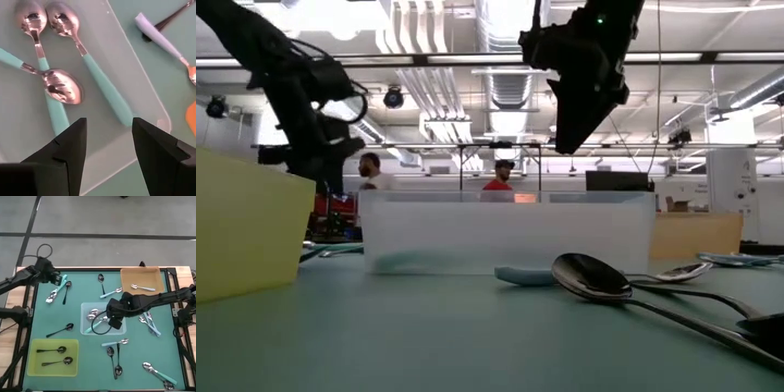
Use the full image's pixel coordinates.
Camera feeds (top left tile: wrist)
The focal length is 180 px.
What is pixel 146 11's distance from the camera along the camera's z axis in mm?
261

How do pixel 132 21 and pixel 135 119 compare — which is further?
pixel 132 21

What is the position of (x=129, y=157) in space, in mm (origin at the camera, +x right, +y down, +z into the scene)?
(43, 80, 239)

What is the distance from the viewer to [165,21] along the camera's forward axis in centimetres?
26.5

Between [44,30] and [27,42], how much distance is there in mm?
27

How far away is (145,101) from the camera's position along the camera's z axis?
0.25 metres

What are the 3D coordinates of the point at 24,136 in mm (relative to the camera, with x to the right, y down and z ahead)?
(-89, 46, 212)

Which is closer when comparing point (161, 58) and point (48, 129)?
point (48, 129)

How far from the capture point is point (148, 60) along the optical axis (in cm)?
25.7

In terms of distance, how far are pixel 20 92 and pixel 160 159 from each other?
0.622 feet

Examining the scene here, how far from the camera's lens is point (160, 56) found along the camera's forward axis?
262 millimetres

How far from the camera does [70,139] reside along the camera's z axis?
74mm

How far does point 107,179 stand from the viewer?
0.756 feet

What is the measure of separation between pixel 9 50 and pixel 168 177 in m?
0.22

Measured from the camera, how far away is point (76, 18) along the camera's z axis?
0.732ft

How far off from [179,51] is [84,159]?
243mm

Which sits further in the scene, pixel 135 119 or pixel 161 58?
pixel 161 58
